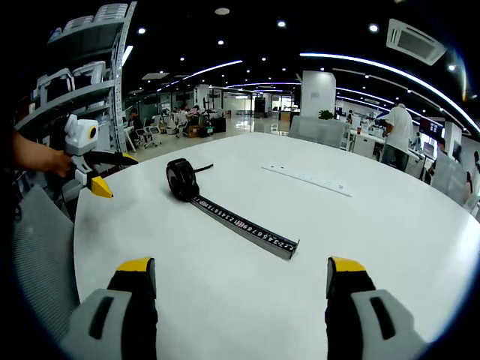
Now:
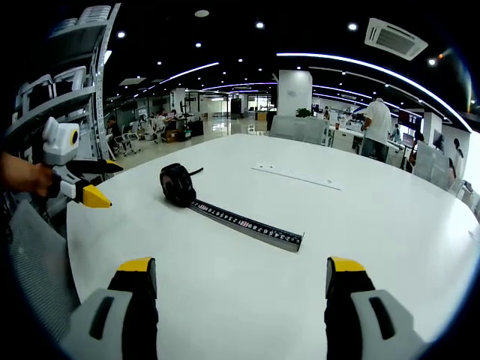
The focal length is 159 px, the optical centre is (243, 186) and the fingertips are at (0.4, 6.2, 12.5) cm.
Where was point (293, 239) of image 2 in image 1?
[286, 246]
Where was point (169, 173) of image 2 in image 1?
[174, 168]
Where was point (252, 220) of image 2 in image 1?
[248, 220]
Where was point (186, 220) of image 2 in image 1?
[186, 215]
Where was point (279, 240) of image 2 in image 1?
[272, 245]
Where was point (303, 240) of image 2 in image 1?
[297, 247]
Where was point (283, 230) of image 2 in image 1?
[278, 235]
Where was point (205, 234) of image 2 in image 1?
[201, 230]
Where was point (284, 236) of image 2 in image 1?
[278, 241]
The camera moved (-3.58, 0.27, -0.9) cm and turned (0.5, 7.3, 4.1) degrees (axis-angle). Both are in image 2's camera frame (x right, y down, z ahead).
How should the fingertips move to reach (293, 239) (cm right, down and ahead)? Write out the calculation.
Match in image 1: (286, 246)
Lens distortion: small
With the camera's turn undone = (286, 246) rotated by (-0.5, -7.3, -4.1) degrees = (269, 243)
Shift in x = 269 - 293 = -24 px
Pixels from centre = 269 - 243 = 26 px
Depth = (focal length * move right - pixels from centre * move ahead) / shift = (159 * (-3.58) - 26 * (-0.9)) / (-24) = (-569.22 - (-23.4)) / (-24) = -545.82 / (-24) = 22.7 cm
Right of the camera ≈ 7.7 cm
Down from the camera ≈ 8.3 cm
Offset = (right, down, depth) - fingertips = (7.7, 8.3, 22.7) - (0.4, 6.2, 12.5) = (7.3, 2.1, 10.2) cm
Would the fingertips close on that exact spot? no
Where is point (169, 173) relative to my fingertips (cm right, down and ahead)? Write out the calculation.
Match in image 1: (174, 168)
Lens distortion: small
With the camera's turn undone = (174, 168) rotated by (-0.5, -7.3, -4.1) degrees = (147, 174)
Shift in x = 147 - 169 = -22 px
Pixels from centre = 147 - 243 = -96 px
Depth = (focal length * move right - pixels from centre * move ahead) / shift = (159 * (-3.58) - (-96) * (-0.9)) / (-22) = (-569.22 - 86.4) / (-22) = -655.62 / (-22) = 29.8 cm
Right of the camera ≈ -14.9 cm
Down from the camera ≈ -2.5 cm
Offset = (right, down, depth) - fingertips = (-14.9, -2.5, 29.8) - (0.4, 6.2, 12.5) = (-15.3, -8.7, 17.3) cm
Would the fingertips close on that exact spot? no
